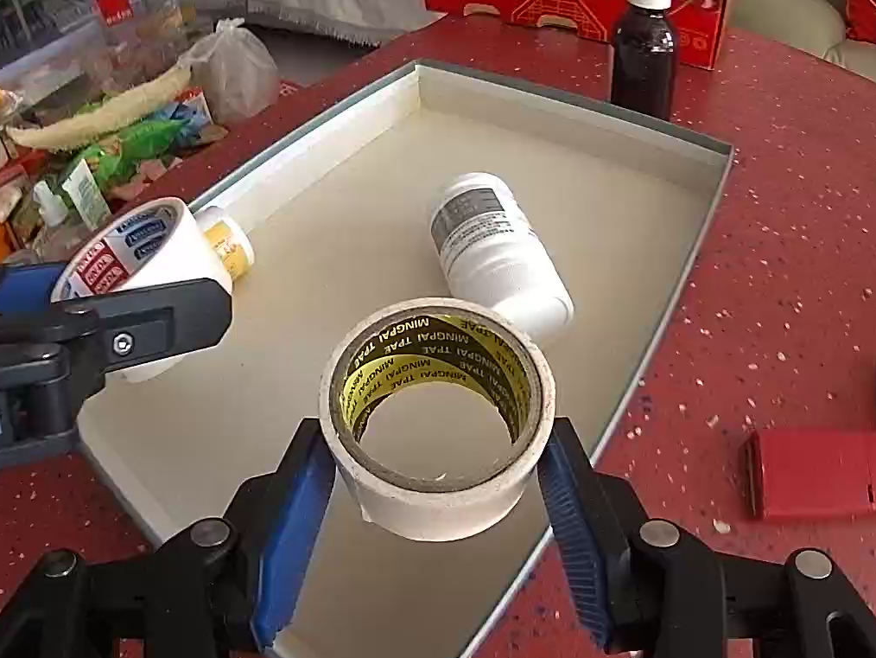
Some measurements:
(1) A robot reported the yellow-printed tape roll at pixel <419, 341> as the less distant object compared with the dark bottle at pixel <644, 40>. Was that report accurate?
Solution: yes
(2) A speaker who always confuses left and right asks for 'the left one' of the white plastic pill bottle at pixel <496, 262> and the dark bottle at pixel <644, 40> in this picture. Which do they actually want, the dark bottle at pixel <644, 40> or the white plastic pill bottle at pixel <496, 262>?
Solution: the dark bottle
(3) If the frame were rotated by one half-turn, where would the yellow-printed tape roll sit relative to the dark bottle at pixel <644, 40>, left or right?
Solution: right
